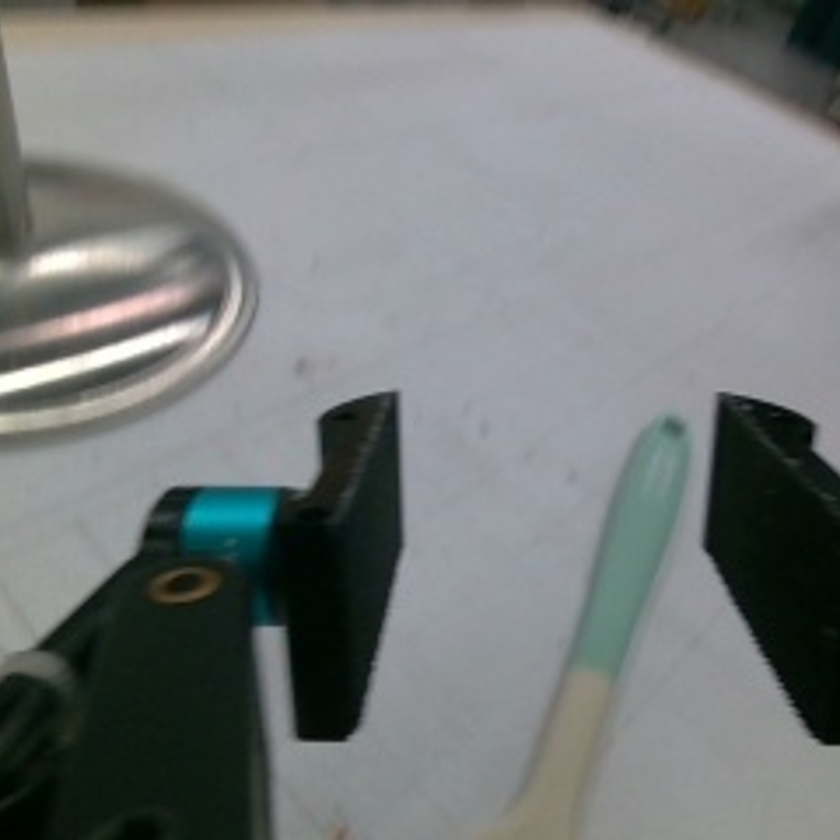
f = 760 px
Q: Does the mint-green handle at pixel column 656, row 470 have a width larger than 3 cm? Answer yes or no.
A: no
